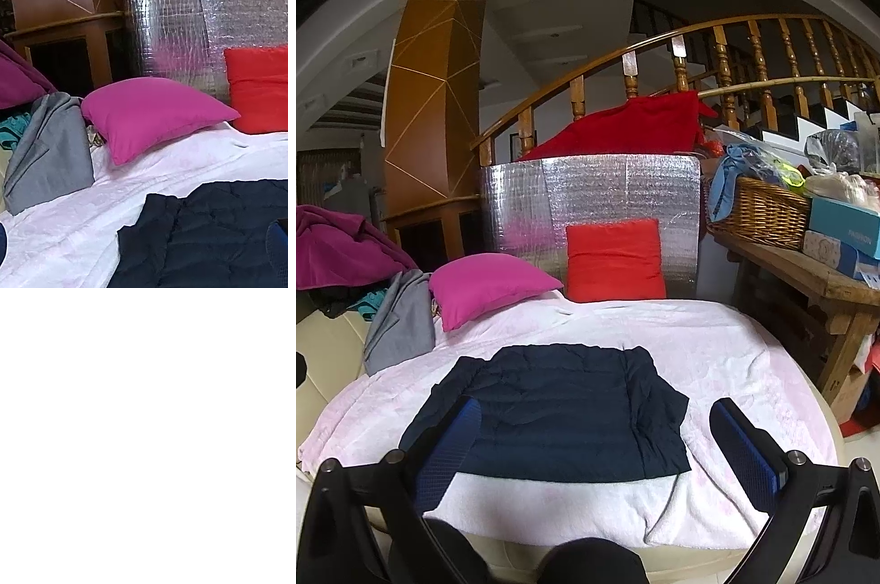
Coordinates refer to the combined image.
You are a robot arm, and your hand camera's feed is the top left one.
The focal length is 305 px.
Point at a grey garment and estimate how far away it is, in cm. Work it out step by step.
Location: (51, 150)
Endpoints: (9, 161), (88, 139)
Apparent span = √((88 - 9)² + (161 - 139)²) = 82 px
Real span ≈ 23.9 cm
Distance = focal length × real span / apparent span = 305 × 23.9 / 82 = 88.9 cm
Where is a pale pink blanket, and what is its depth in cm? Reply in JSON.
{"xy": [56, 250], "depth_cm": 57.4}
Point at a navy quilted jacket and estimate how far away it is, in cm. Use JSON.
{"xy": [239, 254], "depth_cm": 42.3}
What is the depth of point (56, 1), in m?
1.064
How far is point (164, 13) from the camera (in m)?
1.173
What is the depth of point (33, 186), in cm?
77.2
